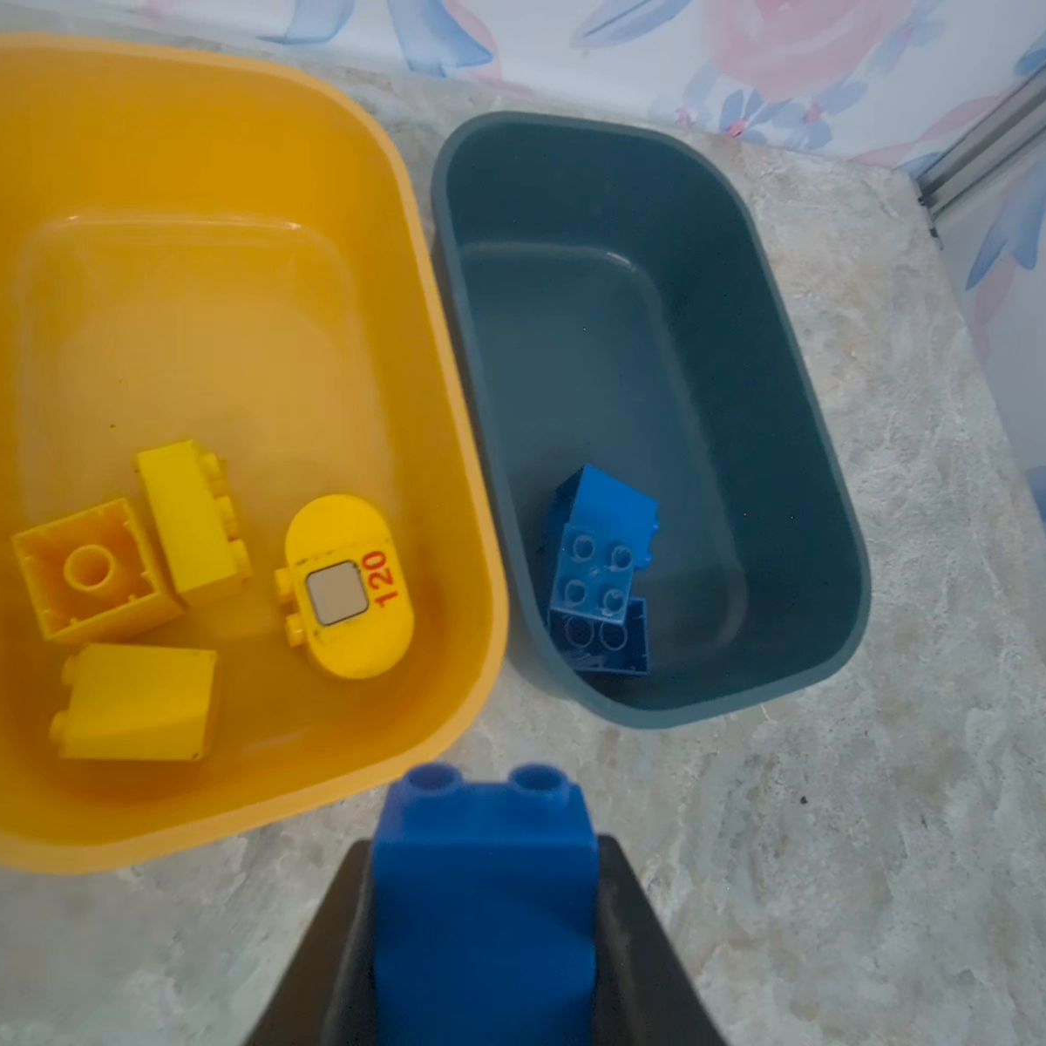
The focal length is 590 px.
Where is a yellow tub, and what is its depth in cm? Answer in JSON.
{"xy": [146, 252], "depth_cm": 24.9}
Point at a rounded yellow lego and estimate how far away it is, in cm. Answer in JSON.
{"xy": [338, 579], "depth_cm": 20.8}
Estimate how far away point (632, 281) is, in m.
0.332
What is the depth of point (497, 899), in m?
0.075
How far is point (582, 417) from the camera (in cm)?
30.0
